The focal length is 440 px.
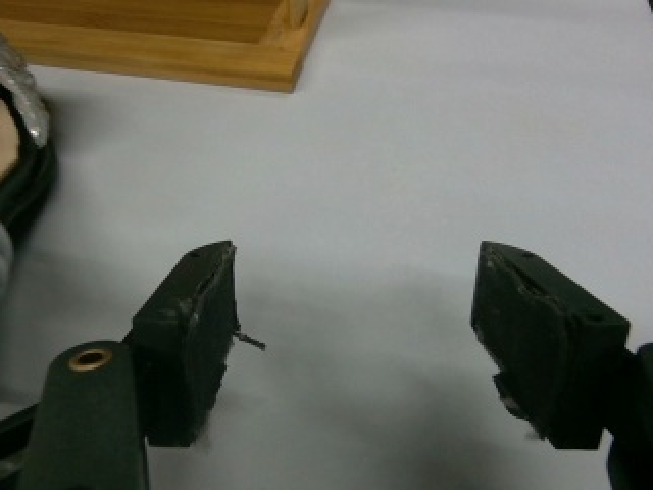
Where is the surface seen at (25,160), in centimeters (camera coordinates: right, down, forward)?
(-10.5, -3.0, 15.1)

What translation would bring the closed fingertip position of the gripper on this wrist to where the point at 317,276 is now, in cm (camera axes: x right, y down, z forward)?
(-0.9, 0.2, 3.0)

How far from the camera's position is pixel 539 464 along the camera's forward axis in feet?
0.368

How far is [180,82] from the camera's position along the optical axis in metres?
0.199

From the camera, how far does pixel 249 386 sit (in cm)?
12.3

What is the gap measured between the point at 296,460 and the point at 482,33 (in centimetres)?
21.0

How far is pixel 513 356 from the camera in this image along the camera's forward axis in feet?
0.262

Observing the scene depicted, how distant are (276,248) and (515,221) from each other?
0.083 metres

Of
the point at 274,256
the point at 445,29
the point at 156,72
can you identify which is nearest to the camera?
the point at 274,256

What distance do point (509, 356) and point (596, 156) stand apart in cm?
12.8

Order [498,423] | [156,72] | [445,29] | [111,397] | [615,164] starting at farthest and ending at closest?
[445,29] > [156,72] > [615,164] > [498,423] > [111,397]

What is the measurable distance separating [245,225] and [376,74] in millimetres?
99

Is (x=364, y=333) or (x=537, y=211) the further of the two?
(x=537, y=211)

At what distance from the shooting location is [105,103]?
19.2 centimetres

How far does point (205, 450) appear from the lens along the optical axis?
0.374 ft

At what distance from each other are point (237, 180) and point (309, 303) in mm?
58

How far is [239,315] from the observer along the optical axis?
0.135 metres

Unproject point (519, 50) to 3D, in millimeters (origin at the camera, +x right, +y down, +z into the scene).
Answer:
(91, -92, 212)

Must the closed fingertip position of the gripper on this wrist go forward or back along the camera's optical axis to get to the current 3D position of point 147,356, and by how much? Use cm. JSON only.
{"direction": "back", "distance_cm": 4.5}

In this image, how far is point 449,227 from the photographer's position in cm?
15.3

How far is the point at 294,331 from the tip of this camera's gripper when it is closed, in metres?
0.031

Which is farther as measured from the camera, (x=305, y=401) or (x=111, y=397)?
(x=305, y=401)

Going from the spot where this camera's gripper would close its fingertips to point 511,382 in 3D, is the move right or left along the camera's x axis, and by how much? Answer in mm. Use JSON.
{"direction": "right", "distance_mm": 27}

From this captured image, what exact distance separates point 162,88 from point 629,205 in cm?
19.4

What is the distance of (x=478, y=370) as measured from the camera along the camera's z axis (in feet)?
0.412

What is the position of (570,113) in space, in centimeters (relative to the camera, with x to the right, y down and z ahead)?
(10.1, -5.5, 18.6)
